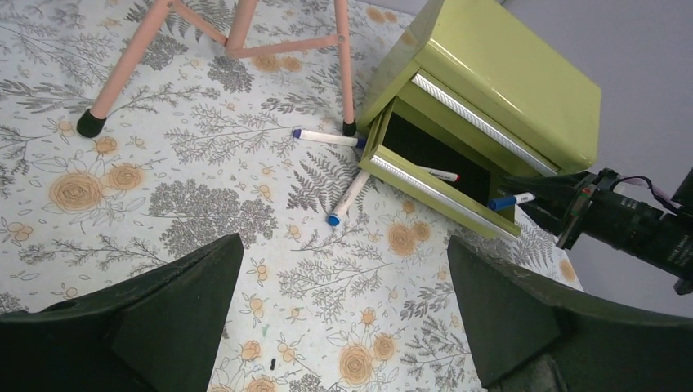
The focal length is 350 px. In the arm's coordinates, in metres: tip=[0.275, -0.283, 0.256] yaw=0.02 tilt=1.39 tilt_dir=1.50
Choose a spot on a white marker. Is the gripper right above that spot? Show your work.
White marker: at (316, 136)
Where the gripper would land: (225, 324)
Gap right in the image ≈ 0.076 m
Gap up in the image ≈ 0.245 m
Image right, in the arm's axes = (cos(yaw), sin(yaw)) = (cos(0.02), sin(0.02)) = (1.000, 0.020)
Image up, in the arm's axes = (-sin(yaw), cos(yaw)) = (-0.020, 1.000)
Move = gap right × image right + gap up × image up = 0.076 × (1.000, 0.020) + 0.245 × (-0.020, 1.000) = (0.071, 0.247) m
Target = tip + move = (0.275, -0.283) + (0.071, 0.247) = (0.346, -0.036) m
Length of the move = √(0.071² + 0.247²) = 0.257 m
Lined up (within 0.02 m)? 0.257 ≥ 0.02, so no
